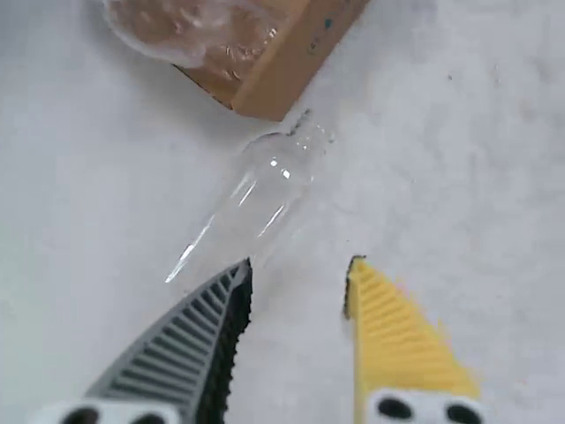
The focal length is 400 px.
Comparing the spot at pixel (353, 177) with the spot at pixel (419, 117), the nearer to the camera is the spot at pixel (419, 117).
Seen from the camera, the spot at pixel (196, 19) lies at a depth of 8.4 inches.
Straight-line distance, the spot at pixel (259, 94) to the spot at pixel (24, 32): 9.5 inches.
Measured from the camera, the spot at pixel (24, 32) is 12.4 inches away.
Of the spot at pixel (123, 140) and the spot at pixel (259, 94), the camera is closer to the spot at pixel (259, 94).
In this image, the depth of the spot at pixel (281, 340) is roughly 9.7 inches.
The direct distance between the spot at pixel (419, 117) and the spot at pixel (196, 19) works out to 5.0 inches.
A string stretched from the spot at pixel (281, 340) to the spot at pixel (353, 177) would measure 4.3 inches.
